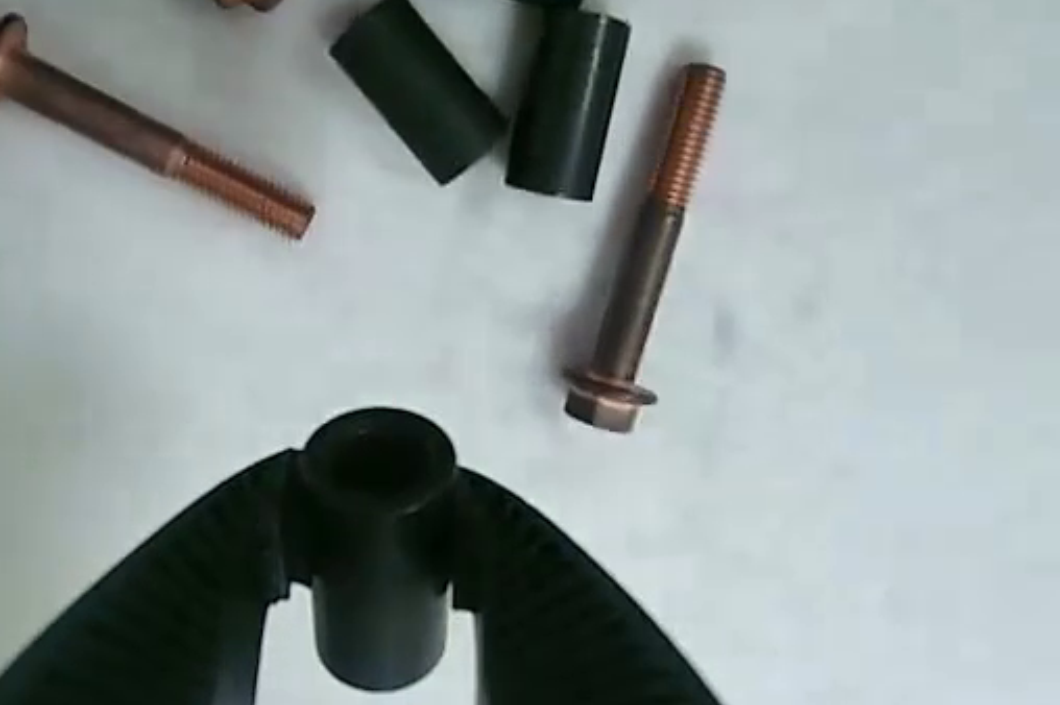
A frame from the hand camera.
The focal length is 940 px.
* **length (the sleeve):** 4.0cm.
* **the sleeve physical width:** 1.7cm.
